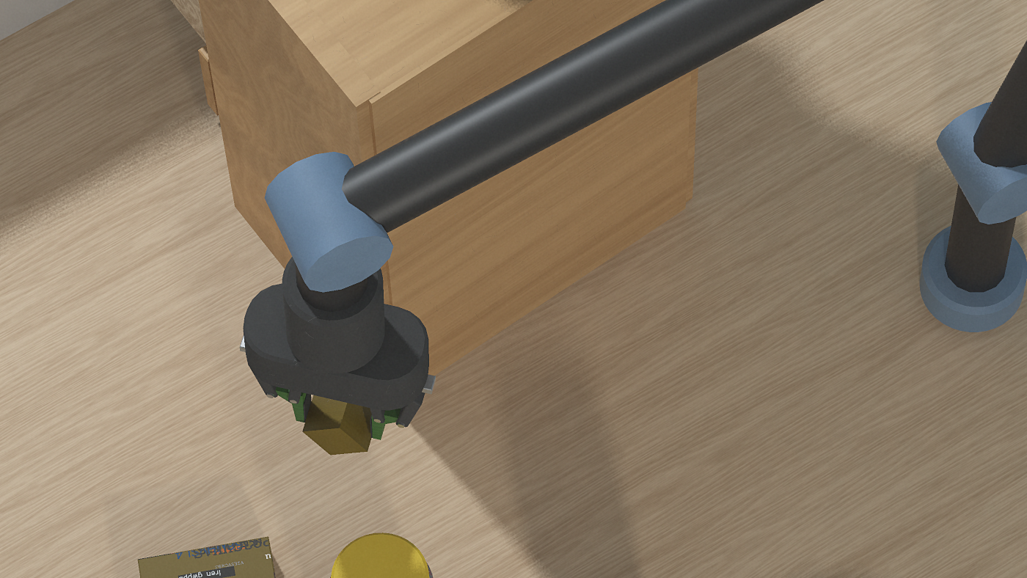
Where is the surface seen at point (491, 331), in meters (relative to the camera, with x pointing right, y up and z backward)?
(-0.015, -0.029, -2.760)

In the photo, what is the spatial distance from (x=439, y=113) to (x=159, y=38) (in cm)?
48.6

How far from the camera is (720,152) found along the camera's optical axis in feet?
9.286

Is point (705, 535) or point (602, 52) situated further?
point (705, 535)

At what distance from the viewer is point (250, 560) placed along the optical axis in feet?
8.752

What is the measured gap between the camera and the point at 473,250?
8.651 ft

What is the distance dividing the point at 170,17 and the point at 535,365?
38.5 cm

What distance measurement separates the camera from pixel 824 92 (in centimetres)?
285.0

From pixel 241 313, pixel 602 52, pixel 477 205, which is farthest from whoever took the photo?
pixel 241 313

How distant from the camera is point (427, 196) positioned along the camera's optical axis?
2.278 meters

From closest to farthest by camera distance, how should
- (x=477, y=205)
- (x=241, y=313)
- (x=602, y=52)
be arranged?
(x=602, y=52), (x=477, y=205), (x=241, y=313)

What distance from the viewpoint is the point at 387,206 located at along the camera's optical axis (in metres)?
2.277

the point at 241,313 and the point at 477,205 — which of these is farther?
the point at 241,313

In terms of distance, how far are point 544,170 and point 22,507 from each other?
1.422ft

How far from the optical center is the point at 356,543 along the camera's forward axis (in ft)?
8.374

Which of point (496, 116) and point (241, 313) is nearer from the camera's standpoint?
point (496, 116)

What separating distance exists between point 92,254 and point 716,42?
0.686 metres

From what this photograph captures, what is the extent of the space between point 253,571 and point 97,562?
11.4cm

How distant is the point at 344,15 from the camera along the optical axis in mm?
2408

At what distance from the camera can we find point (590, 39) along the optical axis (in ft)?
8.208

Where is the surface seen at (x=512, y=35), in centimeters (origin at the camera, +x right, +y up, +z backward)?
(-0.1, 15.4, -242.9)

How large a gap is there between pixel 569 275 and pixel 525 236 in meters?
0.107

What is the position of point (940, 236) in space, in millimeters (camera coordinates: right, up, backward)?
(294, 36, -2758)
